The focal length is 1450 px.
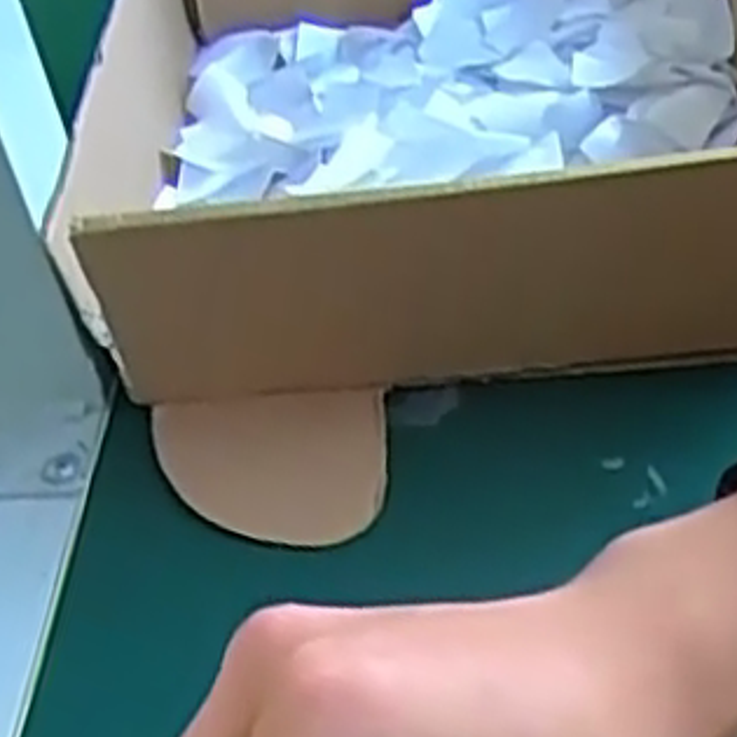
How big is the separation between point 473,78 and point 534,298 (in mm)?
138

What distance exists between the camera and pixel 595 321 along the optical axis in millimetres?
394

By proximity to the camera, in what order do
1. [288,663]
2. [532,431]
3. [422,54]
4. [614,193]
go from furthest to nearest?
[422,54], [532,431], [614,193], [288,663]

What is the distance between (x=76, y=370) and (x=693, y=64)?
219 millimetres

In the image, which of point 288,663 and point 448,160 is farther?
point 448,160

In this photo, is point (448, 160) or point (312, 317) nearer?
point (312, 317)

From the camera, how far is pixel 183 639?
0.36 m

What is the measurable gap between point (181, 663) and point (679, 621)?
13.7 cm

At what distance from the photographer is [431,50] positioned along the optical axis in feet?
1.69

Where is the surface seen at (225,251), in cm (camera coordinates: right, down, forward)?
(-3.6, -3.0, 37.4)

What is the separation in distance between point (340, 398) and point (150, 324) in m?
0.06

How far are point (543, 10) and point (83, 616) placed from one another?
270 millimetres

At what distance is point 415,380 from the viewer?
412 mm

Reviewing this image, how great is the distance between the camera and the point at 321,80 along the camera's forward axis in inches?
19.85

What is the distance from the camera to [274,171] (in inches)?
19.11

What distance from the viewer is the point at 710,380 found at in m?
0.41

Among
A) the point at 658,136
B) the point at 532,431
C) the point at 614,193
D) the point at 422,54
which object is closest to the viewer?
the point at 614,193

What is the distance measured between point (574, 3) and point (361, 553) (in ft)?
0.75

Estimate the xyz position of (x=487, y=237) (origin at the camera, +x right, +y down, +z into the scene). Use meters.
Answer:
(0.031, -0.034, 0.370)

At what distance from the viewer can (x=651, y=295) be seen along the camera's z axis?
1.271 feet

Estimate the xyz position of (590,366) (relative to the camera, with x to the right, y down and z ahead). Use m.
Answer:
(0.063, -0.001, 0.408)

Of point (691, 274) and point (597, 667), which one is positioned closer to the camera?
point (597, 667)

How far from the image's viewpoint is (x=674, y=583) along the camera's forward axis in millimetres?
276
